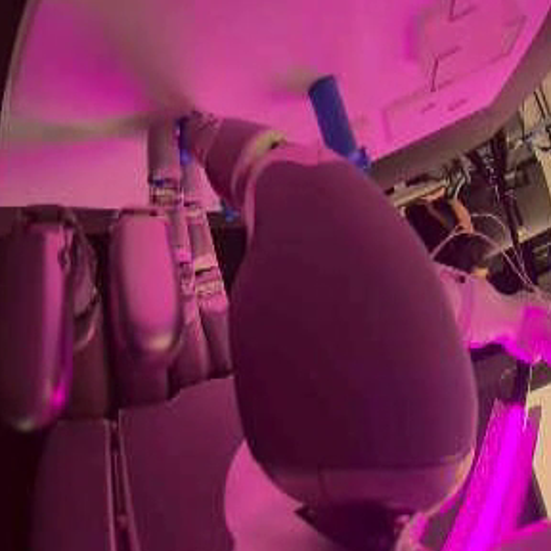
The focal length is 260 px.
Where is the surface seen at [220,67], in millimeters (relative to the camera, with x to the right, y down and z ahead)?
(-23, -71, 94)

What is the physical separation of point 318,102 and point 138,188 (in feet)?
0.48

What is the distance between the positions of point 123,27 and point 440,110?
0.946 ft

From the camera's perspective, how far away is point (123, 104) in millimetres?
92

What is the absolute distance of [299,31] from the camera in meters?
0.09

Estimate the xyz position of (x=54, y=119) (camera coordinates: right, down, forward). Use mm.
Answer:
(-99, -52, 79)

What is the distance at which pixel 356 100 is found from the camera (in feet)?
0.53

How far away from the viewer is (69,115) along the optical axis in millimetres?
82

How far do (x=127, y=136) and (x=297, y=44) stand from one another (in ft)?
0.31

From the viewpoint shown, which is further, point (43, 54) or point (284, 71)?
point (284, 71)

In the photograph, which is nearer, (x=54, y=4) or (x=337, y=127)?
(x=54, y=4)

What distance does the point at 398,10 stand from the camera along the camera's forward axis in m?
0.09

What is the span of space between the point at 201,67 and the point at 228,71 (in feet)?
0.04

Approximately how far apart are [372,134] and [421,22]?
137 mm

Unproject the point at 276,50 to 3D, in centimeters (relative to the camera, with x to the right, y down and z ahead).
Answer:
(0.2, -7.9, 9.6)

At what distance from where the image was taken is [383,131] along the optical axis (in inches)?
9.26

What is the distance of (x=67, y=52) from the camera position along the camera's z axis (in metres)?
0.06

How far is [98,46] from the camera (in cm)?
6.1

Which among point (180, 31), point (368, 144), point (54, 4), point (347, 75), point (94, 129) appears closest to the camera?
point (54, 4)

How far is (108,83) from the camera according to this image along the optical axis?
7.7 cm

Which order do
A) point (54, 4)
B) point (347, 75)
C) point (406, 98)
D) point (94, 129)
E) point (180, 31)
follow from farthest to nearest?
point (406, 98) → point (347, 75) → point (94, 129) → point (180, 31) → point (54, 4)

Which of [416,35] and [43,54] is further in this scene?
[416,35]

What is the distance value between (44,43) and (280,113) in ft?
0.42
